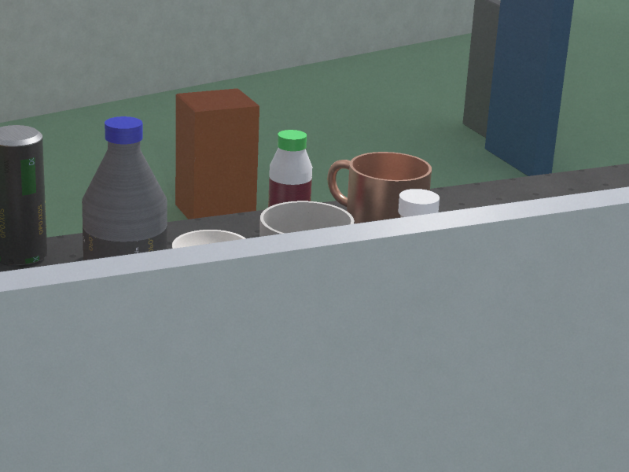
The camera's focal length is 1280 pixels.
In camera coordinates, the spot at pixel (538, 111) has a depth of 4.2 meters.
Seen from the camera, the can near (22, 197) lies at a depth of 1.3 meters.
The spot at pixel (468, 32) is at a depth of 6.0 meters.
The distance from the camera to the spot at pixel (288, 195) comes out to 1.3 meters.
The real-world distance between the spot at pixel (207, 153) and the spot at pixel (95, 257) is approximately 2.7 meters.
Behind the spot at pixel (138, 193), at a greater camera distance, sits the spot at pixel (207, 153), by 2.7 meters.
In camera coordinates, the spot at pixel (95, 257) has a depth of 1.0 meters.
